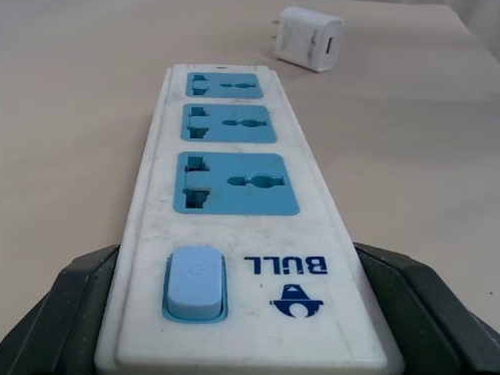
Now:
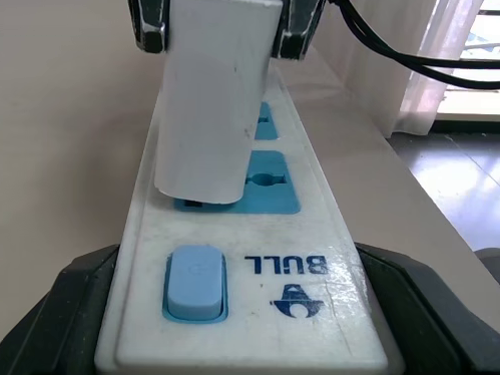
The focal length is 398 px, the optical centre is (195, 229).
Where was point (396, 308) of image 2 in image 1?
on the gripper
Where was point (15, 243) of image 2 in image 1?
hidden
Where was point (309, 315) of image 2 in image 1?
moved
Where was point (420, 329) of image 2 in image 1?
on the gripper
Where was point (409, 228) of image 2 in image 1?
out of view
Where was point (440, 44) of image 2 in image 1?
out of view
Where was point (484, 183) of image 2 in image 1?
out of view
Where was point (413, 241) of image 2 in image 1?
out of view
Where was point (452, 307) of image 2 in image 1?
on the gripper
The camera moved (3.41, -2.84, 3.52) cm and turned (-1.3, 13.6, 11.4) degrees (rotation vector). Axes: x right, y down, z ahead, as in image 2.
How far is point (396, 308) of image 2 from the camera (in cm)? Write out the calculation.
In image 1: it moves with the camera, so can't triangulate
Estimated depth ≈ 7.7 cm
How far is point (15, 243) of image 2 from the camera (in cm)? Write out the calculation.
In image 1: hidden, so can't triangulate
Estimated depth ≈ 13.6 cm
